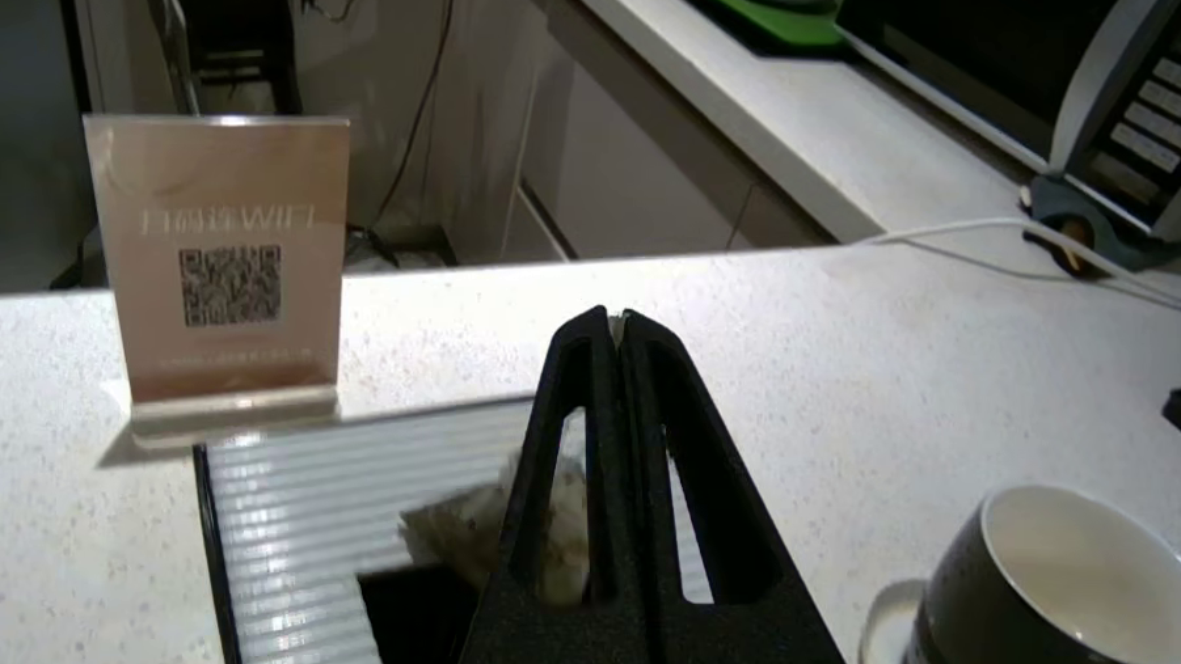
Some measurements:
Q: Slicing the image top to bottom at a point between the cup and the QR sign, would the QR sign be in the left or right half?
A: Left.
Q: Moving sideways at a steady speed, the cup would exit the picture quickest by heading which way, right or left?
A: Right.
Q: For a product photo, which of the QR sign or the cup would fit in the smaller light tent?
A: The QR sign.
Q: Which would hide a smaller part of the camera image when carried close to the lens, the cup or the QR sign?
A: The QR sign.
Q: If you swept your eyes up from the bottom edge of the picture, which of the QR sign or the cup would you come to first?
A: The cup.
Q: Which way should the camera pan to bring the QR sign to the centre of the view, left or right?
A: Left.
